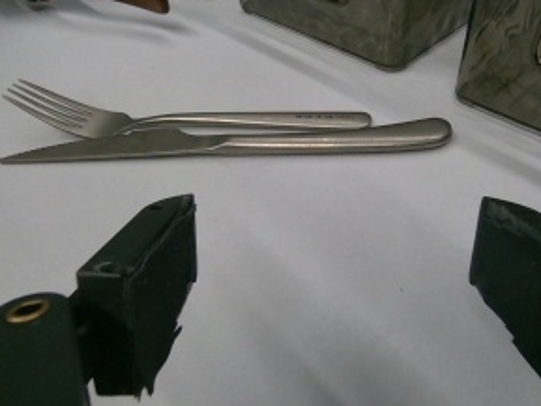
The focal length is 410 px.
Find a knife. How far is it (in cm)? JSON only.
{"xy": [418, 135], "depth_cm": 18.8}
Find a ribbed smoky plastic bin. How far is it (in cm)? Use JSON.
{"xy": [380, 10], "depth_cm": 21.2}
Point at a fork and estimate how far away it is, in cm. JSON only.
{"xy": [90, 122], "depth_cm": 22.7}
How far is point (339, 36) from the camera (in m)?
0.246
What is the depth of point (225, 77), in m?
0.248
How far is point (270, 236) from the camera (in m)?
0.163
